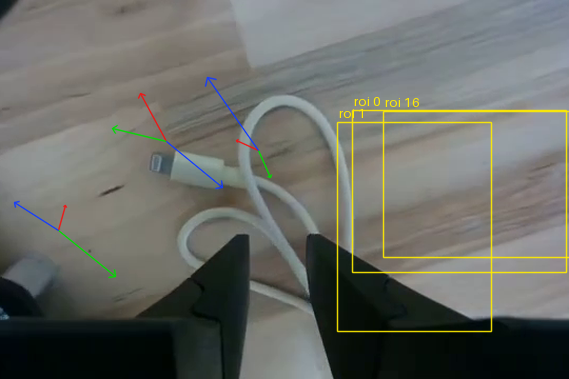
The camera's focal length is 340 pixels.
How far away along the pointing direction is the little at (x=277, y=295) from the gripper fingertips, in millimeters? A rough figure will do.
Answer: About 9 mm.
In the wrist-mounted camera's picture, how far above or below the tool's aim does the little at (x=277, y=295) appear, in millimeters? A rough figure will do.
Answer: 23 mm down.
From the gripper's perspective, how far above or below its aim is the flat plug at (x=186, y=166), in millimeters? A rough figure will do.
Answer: 26 mm up.
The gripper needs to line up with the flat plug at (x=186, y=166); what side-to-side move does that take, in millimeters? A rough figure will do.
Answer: 30 mm left.
